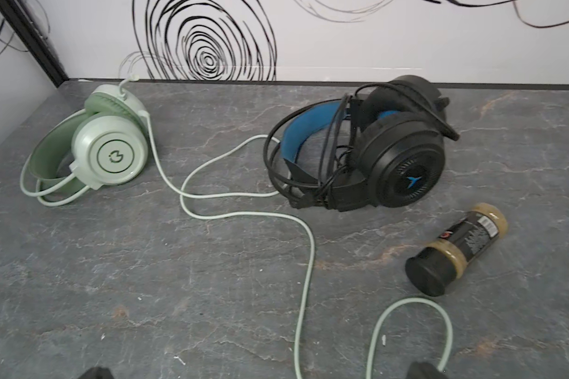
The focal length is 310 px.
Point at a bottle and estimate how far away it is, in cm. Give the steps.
Position in the image: (437, 266)
Edges: (414, 285), (502, 214)
Size in pixels = sqrt((502 - 414)^2 + (285 - 214)^2) = 113 px
Actual size: about 11.1 cm
Distance = focal length * actual size / size in pixels = 310 * 11.1 / 113 = 30.5 cm
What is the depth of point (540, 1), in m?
0.407
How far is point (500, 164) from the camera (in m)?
0.386
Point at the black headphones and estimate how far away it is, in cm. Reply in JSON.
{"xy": [382, 170], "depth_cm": 32.0}
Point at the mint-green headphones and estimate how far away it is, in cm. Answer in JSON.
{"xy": [104, 133], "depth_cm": 43.5}
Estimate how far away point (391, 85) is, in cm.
36.2
